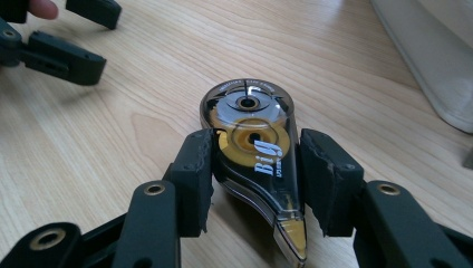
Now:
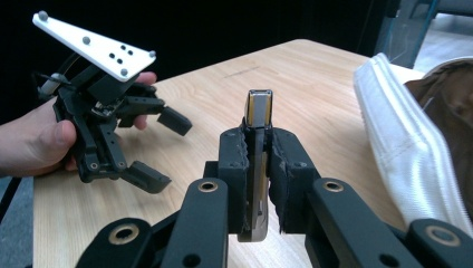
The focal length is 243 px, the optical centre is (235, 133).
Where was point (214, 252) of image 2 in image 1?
on the gripper
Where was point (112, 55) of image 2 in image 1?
out of view
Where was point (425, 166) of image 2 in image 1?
out of view
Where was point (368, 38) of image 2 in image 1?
out of view
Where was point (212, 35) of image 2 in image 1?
out of view
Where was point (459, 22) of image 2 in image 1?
out of view
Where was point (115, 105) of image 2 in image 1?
out of view
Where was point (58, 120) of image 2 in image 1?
out of view
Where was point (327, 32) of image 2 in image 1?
out of view
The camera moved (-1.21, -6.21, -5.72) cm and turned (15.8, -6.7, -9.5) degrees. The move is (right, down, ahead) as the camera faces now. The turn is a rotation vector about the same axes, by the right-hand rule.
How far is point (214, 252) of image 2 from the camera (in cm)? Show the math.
Same point in image 1: it moves with the camera, so can't triangulate
Estimated depth ≈ 4.9 cm
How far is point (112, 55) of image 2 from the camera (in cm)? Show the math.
Same point in image 1: out of view, so can't triangulate
Estimated depth ≈ 20.4 cm
